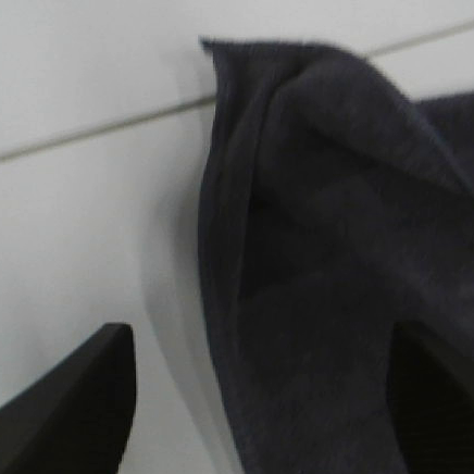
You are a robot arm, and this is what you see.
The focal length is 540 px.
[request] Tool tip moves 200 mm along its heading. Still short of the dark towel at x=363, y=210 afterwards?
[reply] no
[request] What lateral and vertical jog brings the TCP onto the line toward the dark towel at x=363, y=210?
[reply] right by 42 mm / up by 1 mm
